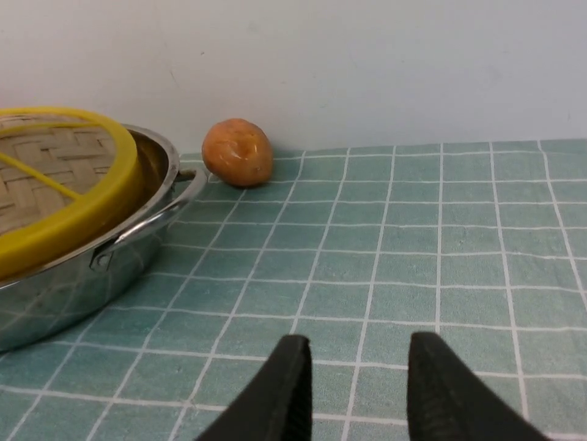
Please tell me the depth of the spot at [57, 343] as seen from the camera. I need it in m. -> 0.402
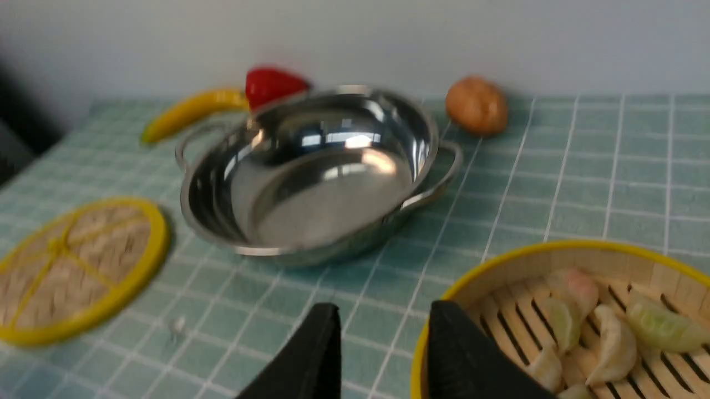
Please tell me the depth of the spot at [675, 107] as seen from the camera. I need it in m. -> 0.548
